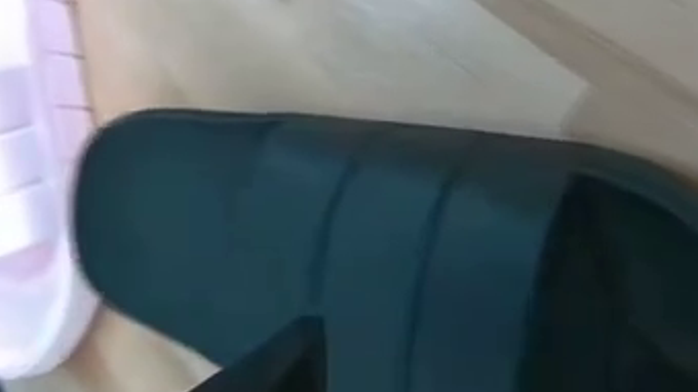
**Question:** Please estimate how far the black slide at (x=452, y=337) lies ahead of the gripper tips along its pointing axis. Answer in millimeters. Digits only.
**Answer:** 23

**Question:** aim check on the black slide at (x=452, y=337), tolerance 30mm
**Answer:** yes

